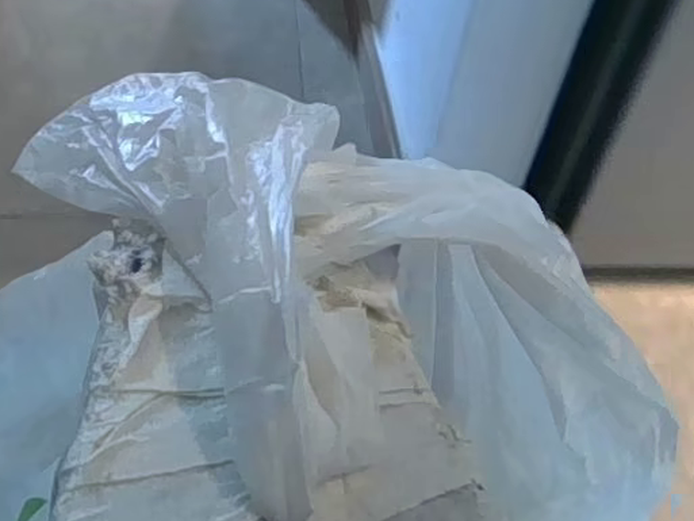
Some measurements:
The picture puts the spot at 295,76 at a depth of 118.0 cm.
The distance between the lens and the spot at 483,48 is 80.9 cm.
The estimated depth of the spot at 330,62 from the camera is 120.6 cm.
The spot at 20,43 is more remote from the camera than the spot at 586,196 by 25.2 cm.
